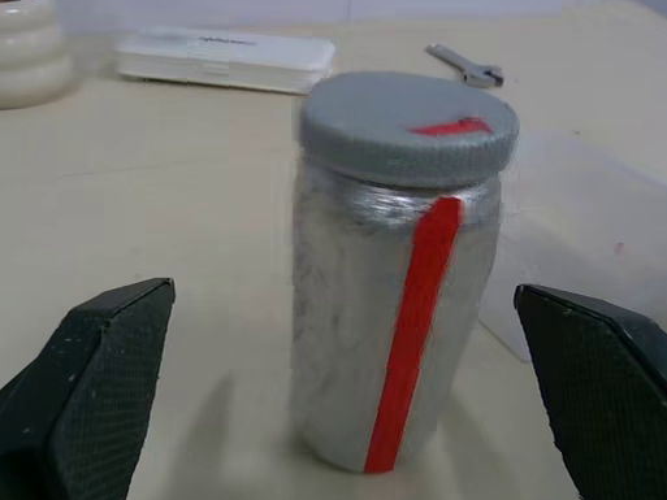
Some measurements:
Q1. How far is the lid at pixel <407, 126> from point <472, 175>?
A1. 1.7 cm.

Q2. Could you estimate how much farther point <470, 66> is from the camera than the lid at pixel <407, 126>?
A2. 38.9 cm.

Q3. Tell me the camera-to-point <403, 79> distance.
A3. 13.5 cm.

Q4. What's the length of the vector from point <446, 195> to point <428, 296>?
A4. 2.5 cm.

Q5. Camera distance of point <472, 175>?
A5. 10.8 cm.

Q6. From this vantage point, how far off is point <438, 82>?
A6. 13.4 cm.

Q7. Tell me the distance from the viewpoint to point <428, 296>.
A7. 11.8 cm.

